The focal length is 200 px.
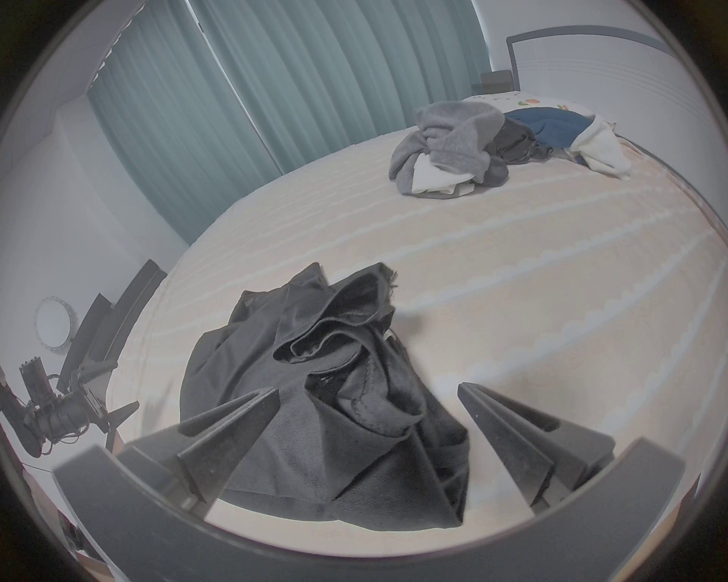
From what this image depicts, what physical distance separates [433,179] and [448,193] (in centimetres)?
3.0

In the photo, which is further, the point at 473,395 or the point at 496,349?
the point at 496,349

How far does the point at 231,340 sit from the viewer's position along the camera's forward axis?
189 millimetres

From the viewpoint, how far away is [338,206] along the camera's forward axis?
382 millimetres

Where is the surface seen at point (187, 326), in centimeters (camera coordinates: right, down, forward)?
(-36.2, 7.1, 31.8)

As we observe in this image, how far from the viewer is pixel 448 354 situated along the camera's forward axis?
0.14 meters

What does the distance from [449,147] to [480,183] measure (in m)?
0.08

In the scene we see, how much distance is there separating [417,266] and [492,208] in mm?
145

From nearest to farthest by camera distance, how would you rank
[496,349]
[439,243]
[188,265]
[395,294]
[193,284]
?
1. [496,349]
2. [395,294]
3. [439,243]
4. [193,284]
5. [188,265]

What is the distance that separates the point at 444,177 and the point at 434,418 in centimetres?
29.4

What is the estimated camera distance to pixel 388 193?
34.1 centimetres

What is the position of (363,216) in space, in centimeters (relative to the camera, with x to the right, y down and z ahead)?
(-0.1, -12.4, 31.5)

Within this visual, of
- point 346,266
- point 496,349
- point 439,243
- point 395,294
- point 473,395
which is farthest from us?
point 346,266

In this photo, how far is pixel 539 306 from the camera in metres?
0.13

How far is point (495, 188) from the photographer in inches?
9.81

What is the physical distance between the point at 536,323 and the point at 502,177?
25.1 centimetres

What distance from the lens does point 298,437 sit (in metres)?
0.11

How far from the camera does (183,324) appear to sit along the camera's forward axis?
0.33 m

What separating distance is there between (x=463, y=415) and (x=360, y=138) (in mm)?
1554

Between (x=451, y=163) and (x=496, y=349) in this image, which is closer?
(x=496, y=349)

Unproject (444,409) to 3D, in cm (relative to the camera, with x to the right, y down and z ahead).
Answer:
(5.5, 8.0, 11.5)

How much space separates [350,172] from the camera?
1.748ft
